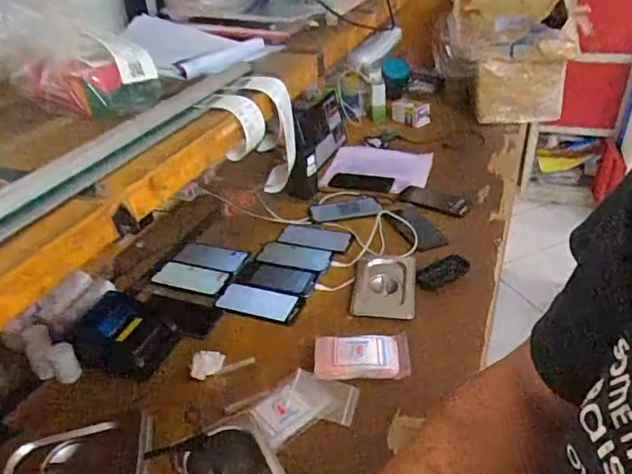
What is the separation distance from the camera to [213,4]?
1.087 m

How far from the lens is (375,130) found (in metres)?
1.652

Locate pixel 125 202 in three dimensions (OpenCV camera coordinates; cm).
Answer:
(-20.8, -3.8, 57.4)

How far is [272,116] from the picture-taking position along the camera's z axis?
0.875 meters

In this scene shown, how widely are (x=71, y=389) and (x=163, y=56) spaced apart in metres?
0.652

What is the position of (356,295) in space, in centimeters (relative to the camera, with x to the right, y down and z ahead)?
(7.9, 11.2, 100.8)

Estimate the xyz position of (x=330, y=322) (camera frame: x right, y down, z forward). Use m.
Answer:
(0.026, 0.156, 0.963)

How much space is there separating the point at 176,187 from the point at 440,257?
614mm

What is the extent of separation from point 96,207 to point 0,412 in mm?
483

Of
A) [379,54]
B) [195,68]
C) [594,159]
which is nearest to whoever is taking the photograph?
[195,68]

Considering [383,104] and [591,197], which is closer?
[383,104]

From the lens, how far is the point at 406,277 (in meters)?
1.030

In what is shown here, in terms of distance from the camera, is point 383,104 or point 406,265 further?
point 383,104

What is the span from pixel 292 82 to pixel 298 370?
0.573 metres

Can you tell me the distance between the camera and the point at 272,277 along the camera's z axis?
3.524ft

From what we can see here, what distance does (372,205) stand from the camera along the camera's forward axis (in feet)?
4.200

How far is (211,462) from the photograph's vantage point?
682 mm

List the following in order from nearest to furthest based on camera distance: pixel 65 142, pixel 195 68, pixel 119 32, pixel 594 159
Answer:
pixel 65 142 < pixel 195 68 < pixel 119 32 < pixel 594 159

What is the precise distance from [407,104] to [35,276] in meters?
1.520

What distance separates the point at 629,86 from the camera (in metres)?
2.379

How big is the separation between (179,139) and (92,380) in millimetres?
443

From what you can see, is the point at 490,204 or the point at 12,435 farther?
the point at 490,204

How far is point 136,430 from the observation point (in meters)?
0.665
